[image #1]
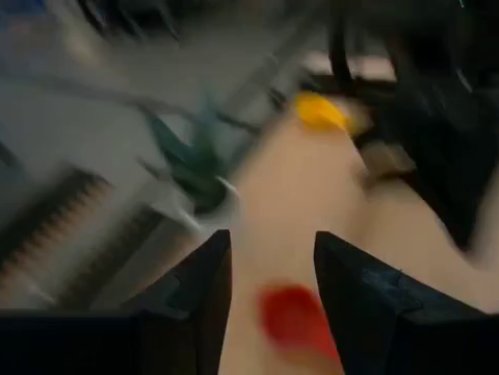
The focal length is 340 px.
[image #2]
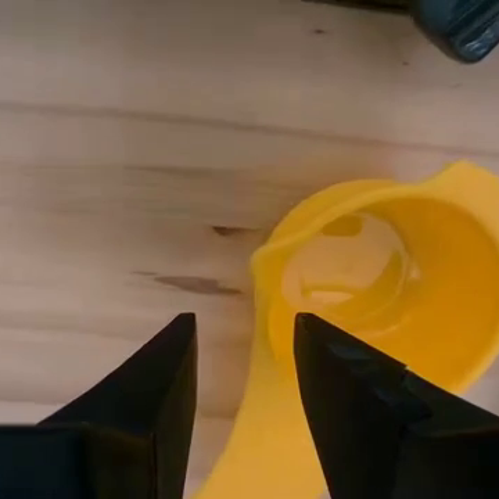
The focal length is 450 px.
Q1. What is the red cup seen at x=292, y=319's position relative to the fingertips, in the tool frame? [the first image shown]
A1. It's 47 mm to the right, 250 mm down and 257 mm forward.

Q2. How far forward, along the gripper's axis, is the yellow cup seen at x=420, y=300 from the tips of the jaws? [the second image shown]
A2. Approximately 32 mm.

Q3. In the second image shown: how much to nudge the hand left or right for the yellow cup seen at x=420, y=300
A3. Estimate: 57 mm to the right.

